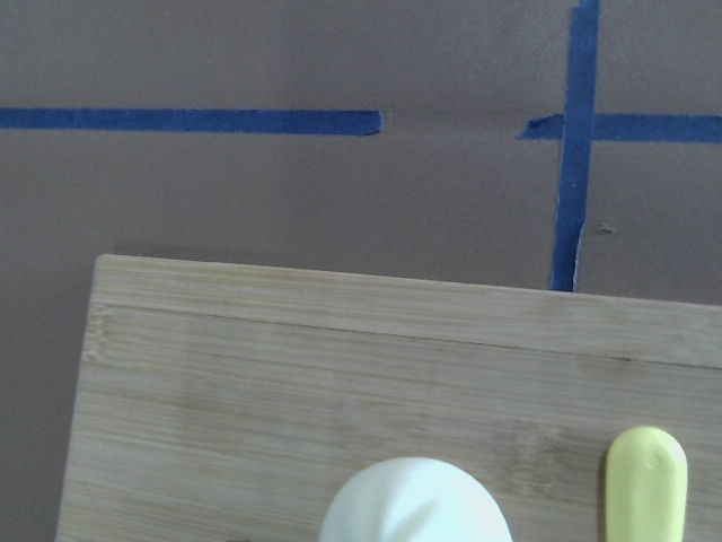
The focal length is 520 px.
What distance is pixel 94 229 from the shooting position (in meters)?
0.22

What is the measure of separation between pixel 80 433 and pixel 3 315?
0.07 meters

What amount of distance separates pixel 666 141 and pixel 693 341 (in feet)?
0.23

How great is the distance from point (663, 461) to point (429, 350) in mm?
75

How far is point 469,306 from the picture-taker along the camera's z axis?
0.17 metres

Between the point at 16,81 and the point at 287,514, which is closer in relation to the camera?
the point at 287,514

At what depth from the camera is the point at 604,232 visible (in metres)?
0.18

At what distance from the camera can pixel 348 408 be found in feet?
0.59

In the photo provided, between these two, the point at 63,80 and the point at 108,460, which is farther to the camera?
the point at 63,80

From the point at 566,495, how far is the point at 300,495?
8.7 centimetres

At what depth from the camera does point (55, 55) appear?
9.30 inches

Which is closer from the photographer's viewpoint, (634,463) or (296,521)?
(634,463)

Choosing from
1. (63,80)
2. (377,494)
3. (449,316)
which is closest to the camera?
(377,494)

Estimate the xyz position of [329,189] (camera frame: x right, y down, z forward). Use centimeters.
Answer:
(-1.3, -3.1, 20.4)

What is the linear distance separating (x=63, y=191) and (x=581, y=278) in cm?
21.6

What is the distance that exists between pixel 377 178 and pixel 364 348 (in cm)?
6.6

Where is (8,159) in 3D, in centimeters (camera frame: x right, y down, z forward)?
(-16.1, -5.0, 23.6)

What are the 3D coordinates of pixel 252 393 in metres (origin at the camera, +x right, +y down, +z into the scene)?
(-0.039, 0.044, 0.186)

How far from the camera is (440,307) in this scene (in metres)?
0.18

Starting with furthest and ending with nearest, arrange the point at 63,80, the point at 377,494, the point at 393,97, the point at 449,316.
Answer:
the point at 63,80 > the point at 393,97 > the point at 449,316 > the point at 377,494

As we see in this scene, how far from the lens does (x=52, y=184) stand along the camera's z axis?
0.23 metres

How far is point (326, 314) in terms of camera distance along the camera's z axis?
18.4cm

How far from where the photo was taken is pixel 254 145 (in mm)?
212
